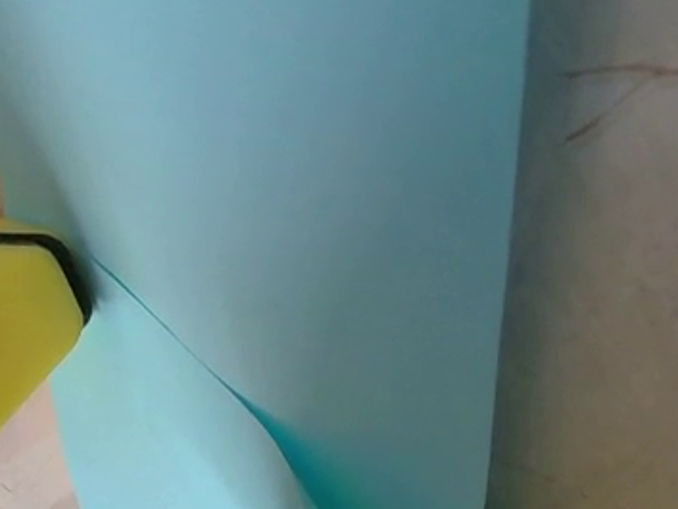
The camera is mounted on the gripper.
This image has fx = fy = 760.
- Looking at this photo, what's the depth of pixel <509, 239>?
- ~7.0 cm
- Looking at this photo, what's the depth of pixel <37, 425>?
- ~15.8 cm
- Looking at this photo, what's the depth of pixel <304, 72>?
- ~7.8 cm
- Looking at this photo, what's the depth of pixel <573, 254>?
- ~6.6 cm
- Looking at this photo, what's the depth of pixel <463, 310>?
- ~7.5 cm
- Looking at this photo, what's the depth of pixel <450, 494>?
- ~8.4 cm
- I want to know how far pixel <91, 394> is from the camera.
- ~13.5 cm
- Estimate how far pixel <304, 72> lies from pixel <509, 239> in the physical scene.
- ~2.7 cm
